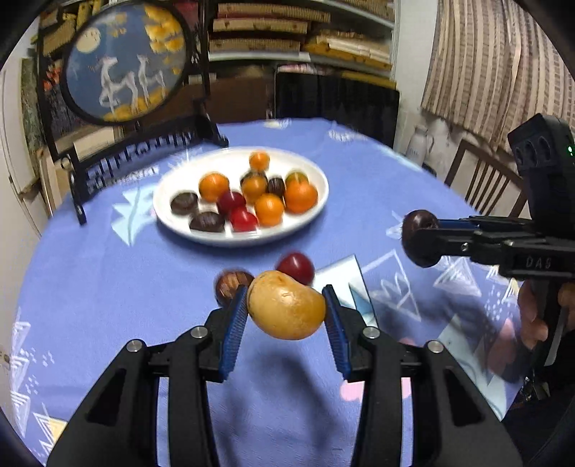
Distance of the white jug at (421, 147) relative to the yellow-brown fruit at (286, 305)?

~156.2 cm

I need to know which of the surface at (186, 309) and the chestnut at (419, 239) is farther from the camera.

the surface at (186, 309)

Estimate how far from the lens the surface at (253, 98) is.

~107.7 cm

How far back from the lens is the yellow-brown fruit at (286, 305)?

~9.9 cm

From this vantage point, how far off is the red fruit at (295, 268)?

~19.9 cm

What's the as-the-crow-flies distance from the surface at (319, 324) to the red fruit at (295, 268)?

~9.6 cm

